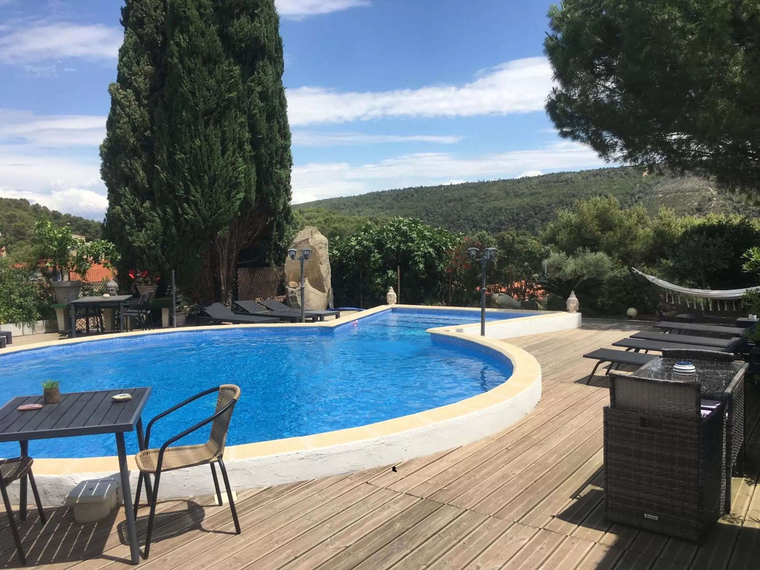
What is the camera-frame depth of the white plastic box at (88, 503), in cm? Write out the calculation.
Edges: (64, 500), (118, 500)
Actual size parallel to the image plane ~ 30.6 cm
Apparent size = 118 - 64 = 54 px
Focal length ~ 500 px
Distance from the camera = focal length * actual size / apparent size = 500 * 30.6 / 54 = 283.3 cm
